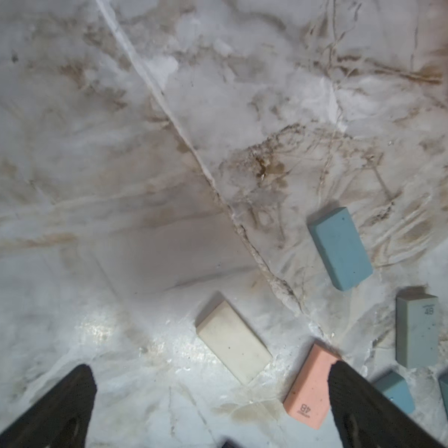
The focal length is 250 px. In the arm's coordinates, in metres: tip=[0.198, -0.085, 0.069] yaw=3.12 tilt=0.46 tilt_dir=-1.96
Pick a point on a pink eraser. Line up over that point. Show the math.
Pink eraser: pixel (307, 388)
Going straight down, the gripper lands at: (194, 314)
Offset right in the picture ≈ 0.070 m
Offset up in the picture ≈ -0.044 m
Picture right, in the arm's axes = (cos(yaw), sin(yaw)) = (cos(3.12), sin(3.12)) = (-1.000, 0.022)
Picture up, in the arm's axes = (-sin(yaw), cos(yaw)) = (-0.022, -1.000)
Move = offset right × picture right + offset up × picture up = 0.070 × (-1.000, 0.022) + (-0.044) × (-0.022, -1.000) = (-0.069, 0.046) m
New position = tip + move = (0.198, -0.085) + (-0.069, 0.046) = (0.129, -0.039) m
Length of the move = √((-0.069)² + 0.046²) = 0.083 m
Lined up before moving (within 0.02 m)? 0.083 ≥ 0.02, so no
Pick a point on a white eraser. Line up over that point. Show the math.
White eraser: pixel (233, 336)
Going straight down, the gripper lands at: (194, 314)
Offset right in the picture ≈ 0.025 m
Offset up in the picture ≈ -0.014 m
Picture right, in the arm's axes = (cos(yaw), sin(yaw)) = (cos(3.12), sin(3.12)) = (-1.000, 0.022)
Picture up, in the arm's axes = (-sin(yaw), cos(yaw)) = (-0.022, -1.000)
Move = offset right × picture right + offset up × picture up = 0.025 × (-1.000, 0.022) + (-0.014) × (-0.022, -1.000) = (-0.025, 0.015) m
New position = tip + move = (0.198, -0.085) + (-0.025, 0.015) = (0.173, -0.070) m
Length of the move = √((-0.025)² + 0.015²) = 0.029 m
Lined up before moving (within 0.02 m)? 0.029 ≥ 0.02, so no
